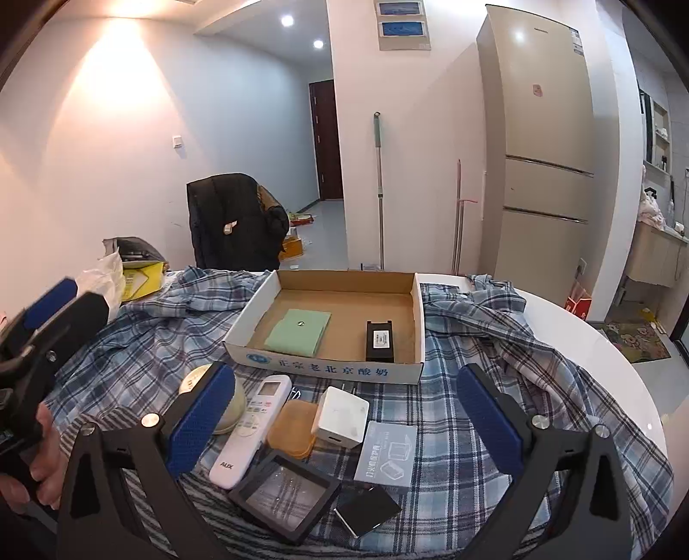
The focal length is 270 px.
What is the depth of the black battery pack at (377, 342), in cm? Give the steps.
Physical size ≈ 3.2 cm
Opposite edges: (366, 342), (392, 342)
Size in pixels = 392 − 366 = 26 px
Distance from the camera = focal length × physical size / size in pixels = 270 × 3.2 / 26 = 33.2 cm
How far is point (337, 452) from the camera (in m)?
0.214
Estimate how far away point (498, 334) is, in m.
0.273
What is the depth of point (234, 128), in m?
2.176
